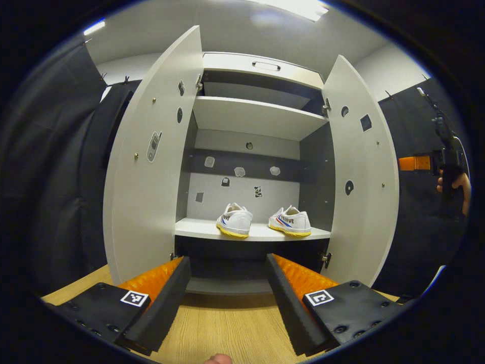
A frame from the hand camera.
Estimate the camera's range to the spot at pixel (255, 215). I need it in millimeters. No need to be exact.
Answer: Roughly 674 millimetres.
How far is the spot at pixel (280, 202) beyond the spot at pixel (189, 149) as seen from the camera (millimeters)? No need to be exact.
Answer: About 135 millimetres further away.
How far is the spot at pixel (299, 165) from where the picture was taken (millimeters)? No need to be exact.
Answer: 709 millimetres or so.
